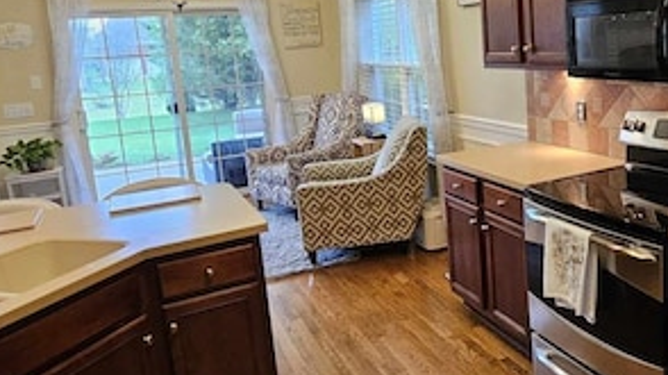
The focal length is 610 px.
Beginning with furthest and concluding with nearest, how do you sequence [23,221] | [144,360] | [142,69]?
1. [142,69]
2. [23,221]
3. [144,360]

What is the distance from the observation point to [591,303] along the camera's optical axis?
213 cm

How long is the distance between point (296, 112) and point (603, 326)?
5.03 metres

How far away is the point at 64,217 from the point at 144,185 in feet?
1.40

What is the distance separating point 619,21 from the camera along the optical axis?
2.14 meters

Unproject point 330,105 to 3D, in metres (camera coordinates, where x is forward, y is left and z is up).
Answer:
(6.08, -0.01, 0.81)

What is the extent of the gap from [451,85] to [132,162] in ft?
11.9

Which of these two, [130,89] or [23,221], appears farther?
[130,89]

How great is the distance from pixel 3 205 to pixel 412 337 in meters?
2.05

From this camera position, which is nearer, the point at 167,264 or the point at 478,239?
the point at 167,264

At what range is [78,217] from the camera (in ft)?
9.05

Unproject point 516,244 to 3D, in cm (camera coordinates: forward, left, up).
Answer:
(273, -84, -26)

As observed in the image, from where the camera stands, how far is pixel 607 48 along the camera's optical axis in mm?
2225

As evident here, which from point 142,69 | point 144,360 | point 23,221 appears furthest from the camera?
point 142,69

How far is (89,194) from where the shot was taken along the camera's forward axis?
255 inches

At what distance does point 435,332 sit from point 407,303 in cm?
43

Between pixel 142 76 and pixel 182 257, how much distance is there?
463 centimetres

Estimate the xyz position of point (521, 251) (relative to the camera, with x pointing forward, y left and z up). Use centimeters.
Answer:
(270, -86, -29)

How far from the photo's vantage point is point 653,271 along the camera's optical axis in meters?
1.85

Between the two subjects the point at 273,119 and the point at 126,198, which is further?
the point at 273,119

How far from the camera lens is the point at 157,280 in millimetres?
2311

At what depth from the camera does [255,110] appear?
692 cm

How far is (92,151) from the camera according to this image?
21.5 ft
